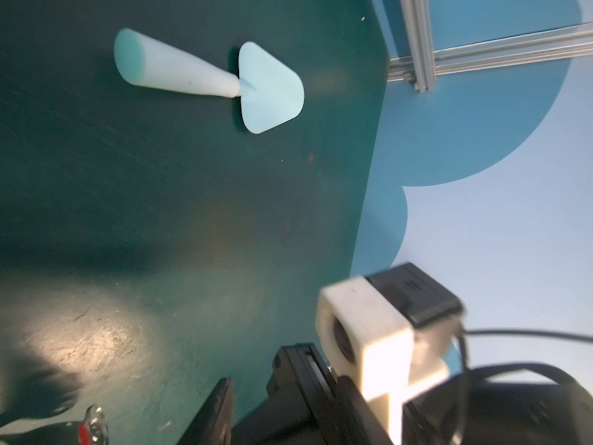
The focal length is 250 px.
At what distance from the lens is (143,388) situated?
0.203m

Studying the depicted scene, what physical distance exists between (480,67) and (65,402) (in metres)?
0.791

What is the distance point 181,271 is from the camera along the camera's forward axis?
22.2 cm

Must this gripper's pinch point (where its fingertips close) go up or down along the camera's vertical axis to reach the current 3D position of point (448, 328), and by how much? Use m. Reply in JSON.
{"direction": "up", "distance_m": 0.022}

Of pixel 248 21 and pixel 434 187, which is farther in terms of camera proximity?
pixel 434 187

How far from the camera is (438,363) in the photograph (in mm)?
98

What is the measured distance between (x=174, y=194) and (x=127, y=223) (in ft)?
0.137

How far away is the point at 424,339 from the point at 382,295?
1.9 centimetres

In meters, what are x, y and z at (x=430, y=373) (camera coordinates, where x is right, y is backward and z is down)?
(0.053, -0.097, 0.056)

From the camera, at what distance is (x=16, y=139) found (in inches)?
5.04

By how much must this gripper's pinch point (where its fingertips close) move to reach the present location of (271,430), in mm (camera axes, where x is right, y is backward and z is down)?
(-6, -22, 34)

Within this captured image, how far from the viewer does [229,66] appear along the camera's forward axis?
0.237 metres

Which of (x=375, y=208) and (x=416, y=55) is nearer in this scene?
(x=416, y=55)

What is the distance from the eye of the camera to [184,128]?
0.207m

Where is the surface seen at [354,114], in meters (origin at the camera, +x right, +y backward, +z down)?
(0.108, -0.496, -0.188)

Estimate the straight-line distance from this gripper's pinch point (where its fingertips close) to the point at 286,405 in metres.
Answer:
0.044

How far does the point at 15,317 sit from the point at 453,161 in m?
0.702

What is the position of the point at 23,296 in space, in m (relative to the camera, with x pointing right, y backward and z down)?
(-0.160, -0.134, 0.040)

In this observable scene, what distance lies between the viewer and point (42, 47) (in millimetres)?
134

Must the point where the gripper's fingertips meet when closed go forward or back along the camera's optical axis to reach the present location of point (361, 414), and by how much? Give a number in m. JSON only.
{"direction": "back", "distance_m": 0.020}

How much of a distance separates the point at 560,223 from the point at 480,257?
0.452ft

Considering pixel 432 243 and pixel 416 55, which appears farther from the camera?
pixel 432 243

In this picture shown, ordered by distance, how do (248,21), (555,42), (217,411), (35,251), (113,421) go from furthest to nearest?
1. (555,42)
2. (248,21)
3. (113,421)
4. (35,251)
5. (217,411)

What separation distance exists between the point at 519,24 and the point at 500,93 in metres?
0.105

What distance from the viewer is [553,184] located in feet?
1.688

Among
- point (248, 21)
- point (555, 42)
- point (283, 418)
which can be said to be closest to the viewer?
point (283, 418)

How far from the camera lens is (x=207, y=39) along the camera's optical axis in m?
0.215
